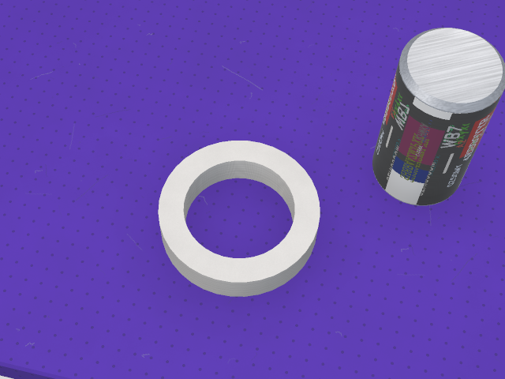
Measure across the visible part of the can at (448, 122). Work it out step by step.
True span ≈ 6.5 cm
Opposite edges: (390, 95), (481, 138)
Apparent span = sqrt((481 - 390)^2 + (138 - 95)^2) = 101 px
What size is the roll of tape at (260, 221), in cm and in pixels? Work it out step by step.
True span ≈ 10.8 cm
Opposite edges: (159, 205), (316, 231)
Apparent span = sqrt((316 - 159)^2 + (231 - 205)^2) = 159 px
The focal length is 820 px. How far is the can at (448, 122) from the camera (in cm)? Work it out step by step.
Depth = focal length * true span / apparent span = 820 * 6.5 / 101 = 52.8 cm
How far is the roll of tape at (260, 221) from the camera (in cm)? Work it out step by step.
Depth = focal length * true span / apparent span = 820 * 10.8 / 159 = 55.7 cm
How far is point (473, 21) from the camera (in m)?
0.676
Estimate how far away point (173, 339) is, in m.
0.533
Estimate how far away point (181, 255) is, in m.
0.537
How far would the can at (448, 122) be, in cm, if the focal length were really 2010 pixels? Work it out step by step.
Depth = focal length * true span / apparent span = 2010 * 6.5 / 101 = 129.4 cm
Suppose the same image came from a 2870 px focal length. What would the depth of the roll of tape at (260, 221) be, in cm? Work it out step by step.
Depth = focal length * true span / apparent span = 2870 * 10.8 / 159 = 194.9 cm
